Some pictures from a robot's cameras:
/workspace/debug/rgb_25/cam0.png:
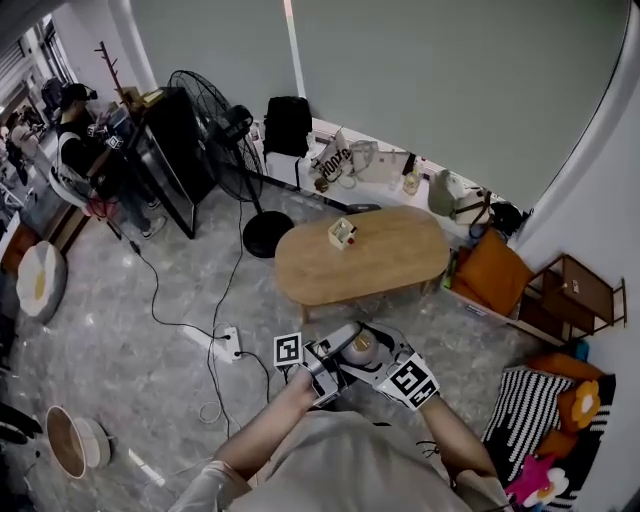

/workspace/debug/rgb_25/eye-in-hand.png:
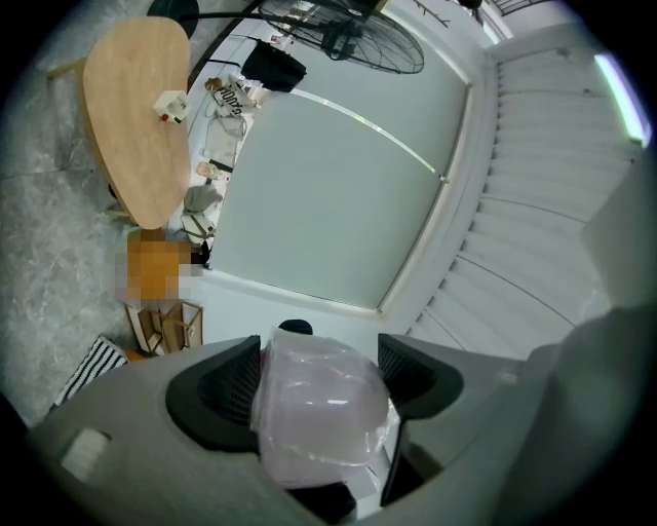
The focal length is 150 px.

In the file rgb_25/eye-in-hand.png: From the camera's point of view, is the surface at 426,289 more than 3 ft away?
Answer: Yes
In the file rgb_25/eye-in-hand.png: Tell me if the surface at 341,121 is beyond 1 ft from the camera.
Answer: Yes
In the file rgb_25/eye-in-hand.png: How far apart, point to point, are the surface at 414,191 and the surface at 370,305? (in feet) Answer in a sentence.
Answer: The segment joining the surface at 414,191 and the surface at 370,305 has a length of 4.7 ft.
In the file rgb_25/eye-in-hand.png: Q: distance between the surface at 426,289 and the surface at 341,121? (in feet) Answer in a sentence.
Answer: The surface at 426,289 and the surface at 341,121 sit about 6.5 ft from each other.
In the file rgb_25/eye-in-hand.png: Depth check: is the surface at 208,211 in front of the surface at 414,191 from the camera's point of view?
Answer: Yes
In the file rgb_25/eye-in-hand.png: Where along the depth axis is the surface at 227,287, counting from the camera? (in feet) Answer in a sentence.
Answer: The distance from the camera to the surface at 227,287 is 3.9 ft.
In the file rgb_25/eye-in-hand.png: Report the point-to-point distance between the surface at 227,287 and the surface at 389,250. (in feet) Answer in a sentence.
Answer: Measured in 3D, the distance from the surface at 227,287 to the surface at 389,250 is 5.4 ft.
